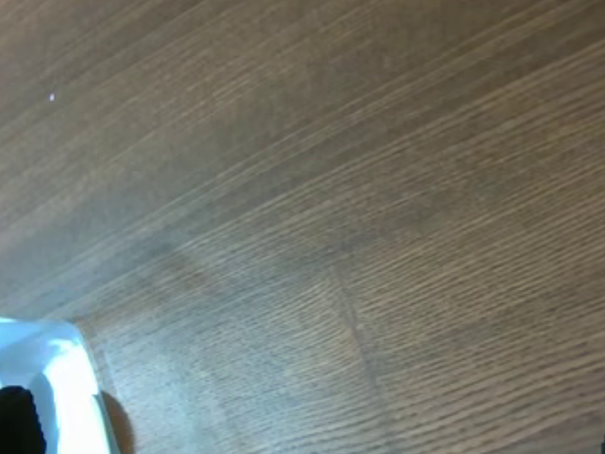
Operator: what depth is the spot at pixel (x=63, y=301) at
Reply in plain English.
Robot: The distance between the lens and the spot at pixel (x=63, y=301) is 356 mm.
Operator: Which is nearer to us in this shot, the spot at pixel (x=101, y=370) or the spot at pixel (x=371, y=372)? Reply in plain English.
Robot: For the spot at pixel (x=101, y=370) versus the spot at pixel (x=371, y=372), closer to the camera is the spot at pixel (x=371, y=372).
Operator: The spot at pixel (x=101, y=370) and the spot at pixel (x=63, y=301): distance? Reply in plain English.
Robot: The Euclidean distance from the spot at pixel (x=101, y=370) to the spot at pixel (x=63, y=301) measures 50 mm.
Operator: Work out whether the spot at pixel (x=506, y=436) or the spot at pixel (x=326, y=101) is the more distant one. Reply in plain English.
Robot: Of the spot at pixel (x=506, y=436) and the spot at pixel (x=326, y=101), the one farther from the camera is the spot at pixel (x=326, y=101).
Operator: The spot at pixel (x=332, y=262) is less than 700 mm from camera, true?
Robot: Yes.
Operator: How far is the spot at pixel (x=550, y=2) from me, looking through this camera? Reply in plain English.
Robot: The spot at pixel (x=550, y=2) lies at roughly 253 mm from the camera.
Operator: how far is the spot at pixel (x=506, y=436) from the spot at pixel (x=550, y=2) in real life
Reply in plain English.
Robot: Going straight from the spot at pixel (x=550, y=2) to the spot at pixel (x=506, y=436) covers 190 mm.
